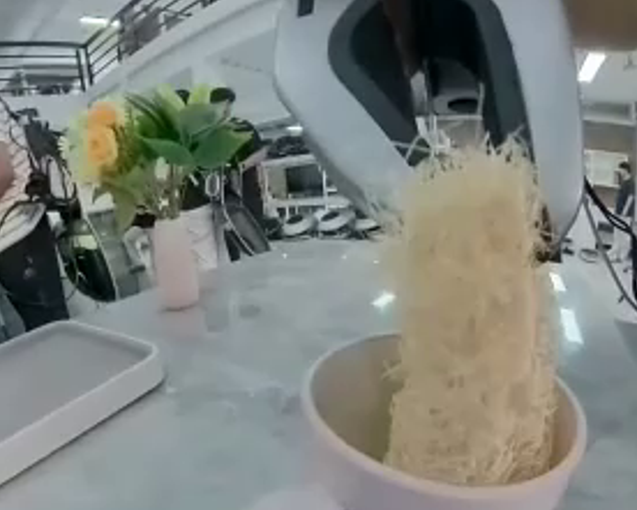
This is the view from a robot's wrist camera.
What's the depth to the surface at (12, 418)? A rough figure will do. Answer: approx. 18 centimeters
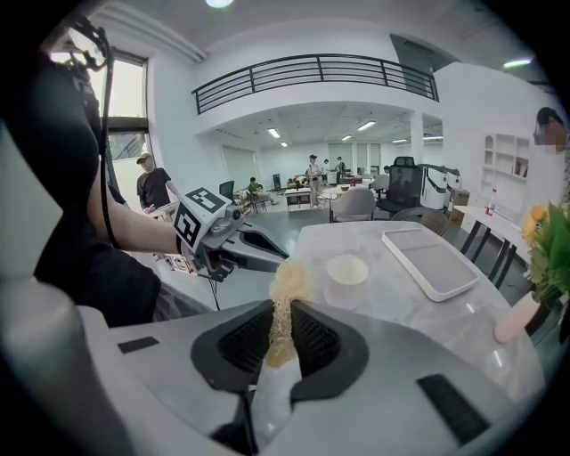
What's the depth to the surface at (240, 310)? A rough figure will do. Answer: approx. 8 centimeters
